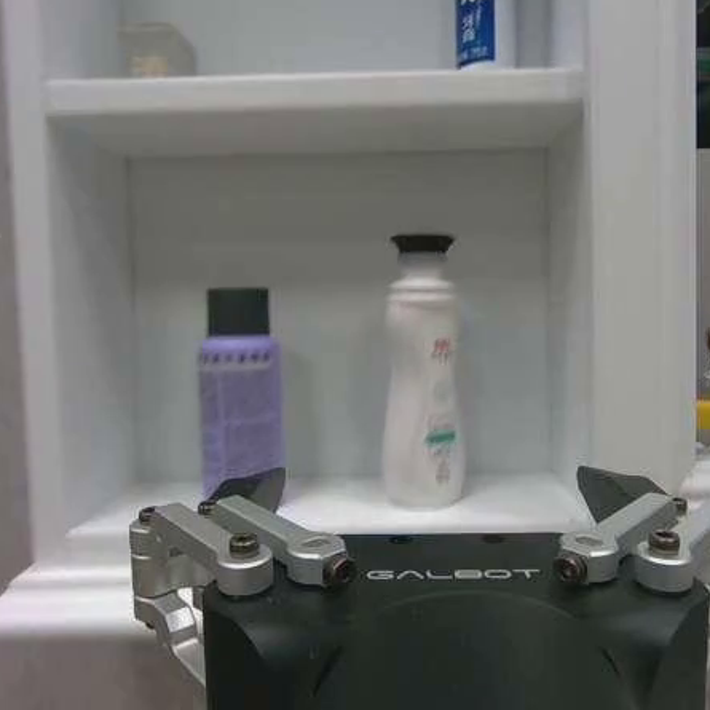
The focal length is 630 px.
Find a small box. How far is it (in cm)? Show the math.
Position in the image: (160, 51)
Edges: (120, 50), (193, 50)
Apparent size = 193 − 120 = 73 px
Physical size ≈ 3.8 cm
Distance = focal length × physical size / apparent size = 630 × 3.8 / 73 = 32.8 cm
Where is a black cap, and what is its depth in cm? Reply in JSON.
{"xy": [238, 313], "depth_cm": 32.3}
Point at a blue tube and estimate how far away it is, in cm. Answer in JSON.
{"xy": [476, 5], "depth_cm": 34.5}
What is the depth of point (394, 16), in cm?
37.8
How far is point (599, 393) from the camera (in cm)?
28.9
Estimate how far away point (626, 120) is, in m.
0.28
